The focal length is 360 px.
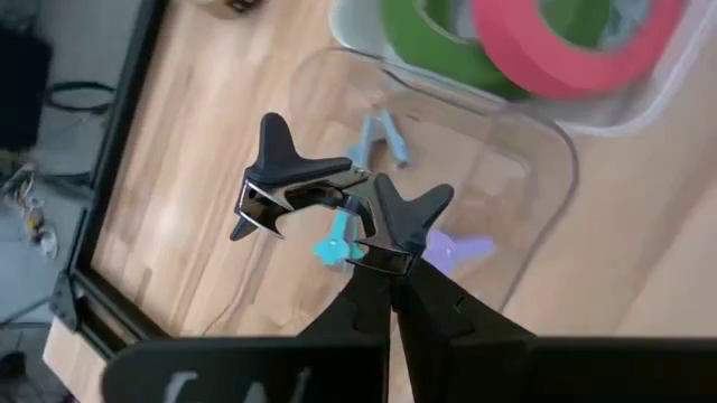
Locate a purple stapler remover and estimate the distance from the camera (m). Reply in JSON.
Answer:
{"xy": [462, 249], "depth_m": 0.254}

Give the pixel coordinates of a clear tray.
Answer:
(539, 178)

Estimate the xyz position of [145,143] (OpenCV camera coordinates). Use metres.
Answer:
(-0.261, -0.074, 0.434)

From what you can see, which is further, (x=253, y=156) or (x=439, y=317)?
(x=253, y=156)

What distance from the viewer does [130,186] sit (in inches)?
17.57

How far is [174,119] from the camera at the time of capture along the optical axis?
413mm

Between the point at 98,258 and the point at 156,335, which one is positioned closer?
the point at 156,335

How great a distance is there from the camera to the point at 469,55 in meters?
0.208

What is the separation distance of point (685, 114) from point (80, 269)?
2.109 ft

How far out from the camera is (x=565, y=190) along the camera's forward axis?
26.1 centimetres

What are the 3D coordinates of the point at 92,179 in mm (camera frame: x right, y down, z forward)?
(-333, -32, 444)

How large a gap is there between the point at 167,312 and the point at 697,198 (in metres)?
0.507

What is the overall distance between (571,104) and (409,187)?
0.432 ft

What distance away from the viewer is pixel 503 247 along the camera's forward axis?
0.914 feet

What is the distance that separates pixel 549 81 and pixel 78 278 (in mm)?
565

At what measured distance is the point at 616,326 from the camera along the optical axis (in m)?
0.251

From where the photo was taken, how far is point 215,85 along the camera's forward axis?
388 millimetres

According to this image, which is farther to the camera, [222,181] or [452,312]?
[222,181]

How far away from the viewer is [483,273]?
28.5cm
